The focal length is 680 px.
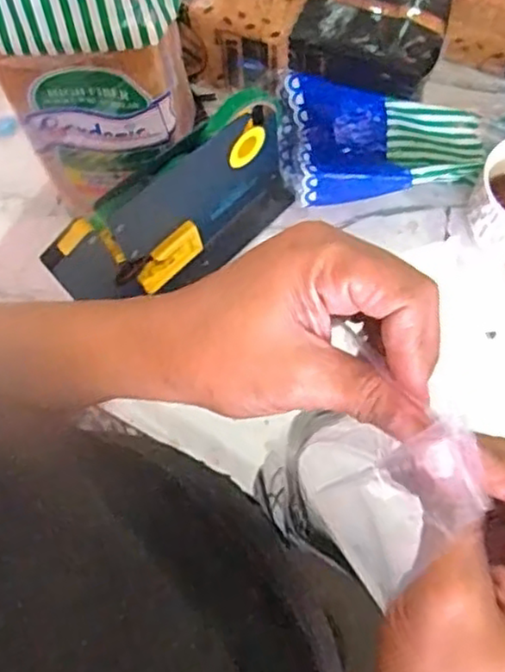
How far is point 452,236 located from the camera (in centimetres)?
60.9

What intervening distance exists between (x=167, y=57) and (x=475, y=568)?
361 millimetres

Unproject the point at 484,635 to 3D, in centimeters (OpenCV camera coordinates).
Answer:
(7.0, 8.9, 21.9)

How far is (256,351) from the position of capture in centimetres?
24.2

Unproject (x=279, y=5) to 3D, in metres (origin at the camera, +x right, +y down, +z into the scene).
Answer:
(0.024, -0.288, 0.564)

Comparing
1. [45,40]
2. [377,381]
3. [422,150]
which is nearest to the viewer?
[377,381]

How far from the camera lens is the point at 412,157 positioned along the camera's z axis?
61.0cm

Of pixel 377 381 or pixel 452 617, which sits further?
pixel 377 381

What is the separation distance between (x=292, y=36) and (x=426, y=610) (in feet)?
1.602

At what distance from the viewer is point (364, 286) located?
231 millimetres

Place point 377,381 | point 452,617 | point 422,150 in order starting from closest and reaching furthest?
point 452,617 < point 377,381 < point 422,150

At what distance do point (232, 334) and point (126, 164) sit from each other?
1.079 feet

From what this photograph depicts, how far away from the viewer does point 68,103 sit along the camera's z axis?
46.7 centimetres

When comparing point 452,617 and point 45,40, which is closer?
point 452,617

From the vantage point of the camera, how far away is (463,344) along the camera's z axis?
1.951ft

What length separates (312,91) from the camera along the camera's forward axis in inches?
23.67

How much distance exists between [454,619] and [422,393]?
69 millimetres

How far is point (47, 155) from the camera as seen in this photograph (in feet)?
1.773

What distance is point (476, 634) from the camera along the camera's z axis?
0.219 m

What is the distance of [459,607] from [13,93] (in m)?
0.423

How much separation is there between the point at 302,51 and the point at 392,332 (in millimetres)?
421

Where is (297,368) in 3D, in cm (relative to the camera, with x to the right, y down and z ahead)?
(1.6, 1.0, 24.1)
